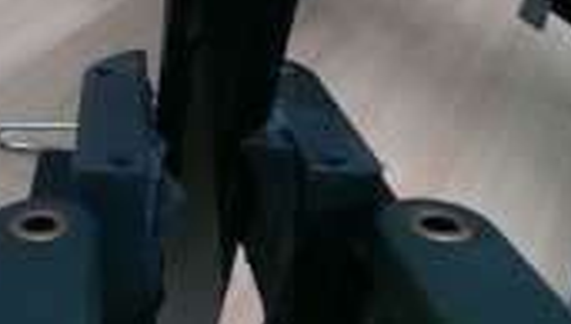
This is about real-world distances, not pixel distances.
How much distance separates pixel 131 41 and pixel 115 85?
28.6 cm

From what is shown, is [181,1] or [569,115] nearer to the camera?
[181,1]

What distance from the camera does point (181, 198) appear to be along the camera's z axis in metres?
0.096

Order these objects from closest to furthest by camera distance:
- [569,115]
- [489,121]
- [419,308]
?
[419,308], [489,121], [569,115]

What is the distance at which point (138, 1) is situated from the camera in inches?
15.50

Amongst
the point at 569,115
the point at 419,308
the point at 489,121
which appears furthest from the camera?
the point at 569,115

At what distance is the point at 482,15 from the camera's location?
0.559 metres

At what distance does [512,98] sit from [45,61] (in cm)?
31.0

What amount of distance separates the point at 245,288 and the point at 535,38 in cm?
34.8

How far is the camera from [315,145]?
0.284 ft

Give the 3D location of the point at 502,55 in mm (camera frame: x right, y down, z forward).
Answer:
(144, -75, 537)

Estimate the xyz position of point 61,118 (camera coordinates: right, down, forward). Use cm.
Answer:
(-10.3, -1.9, 32.2)

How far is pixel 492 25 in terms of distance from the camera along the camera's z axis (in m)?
0.556

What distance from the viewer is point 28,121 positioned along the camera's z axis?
31.1 cm

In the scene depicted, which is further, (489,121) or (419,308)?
(489,121)

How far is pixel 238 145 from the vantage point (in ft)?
0.304

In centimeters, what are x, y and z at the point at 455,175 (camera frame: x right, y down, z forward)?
(9.0, 0.6, 43.4)

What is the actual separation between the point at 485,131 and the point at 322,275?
1.326 feet

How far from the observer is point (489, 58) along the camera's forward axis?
1.718 ft

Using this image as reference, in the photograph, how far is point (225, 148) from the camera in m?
0.092

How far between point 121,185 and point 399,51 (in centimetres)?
41.9
